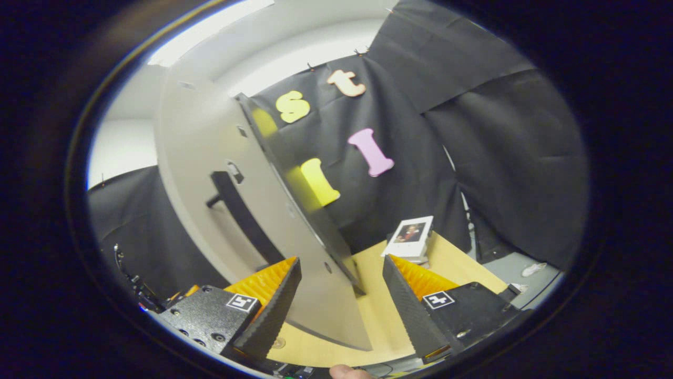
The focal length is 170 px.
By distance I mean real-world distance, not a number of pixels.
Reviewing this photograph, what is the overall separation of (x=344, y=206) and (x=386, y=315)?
0.616 meters

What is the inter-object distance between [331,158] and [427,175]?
55.3cm

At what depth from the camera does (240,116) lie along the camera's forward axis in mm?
353

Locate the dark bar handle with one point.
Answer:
(242, 216)

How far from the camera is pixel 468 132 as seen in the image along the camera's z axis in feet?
1.953

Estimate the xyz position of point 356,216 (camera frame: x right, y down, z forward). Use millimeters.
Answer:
(99, 138, 868)

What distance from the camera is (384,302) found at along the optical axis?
43.5 centimetres

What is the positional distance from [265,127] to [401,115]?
0.769m

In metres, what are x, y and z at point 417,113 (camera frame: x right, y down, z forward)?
(0.482, -0.547, 0.823)

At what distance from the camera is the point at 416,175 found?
863 mm

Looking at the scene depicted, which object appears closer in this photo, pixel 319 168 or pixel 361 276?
pixel 361 276

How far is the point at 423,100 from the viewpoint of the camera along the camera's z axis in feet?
2.374

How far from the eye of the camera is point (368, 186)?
87.1 cm

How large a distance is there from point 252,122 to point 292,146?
21.02 inches

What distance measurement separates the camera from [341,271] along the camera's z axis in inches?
18.04

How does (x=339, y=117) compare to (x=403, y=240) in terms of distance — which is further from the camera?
(x=339, y=117)

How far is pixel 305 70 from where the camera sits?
886mm

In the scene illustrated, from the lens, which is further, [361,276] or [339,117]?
[339,117]
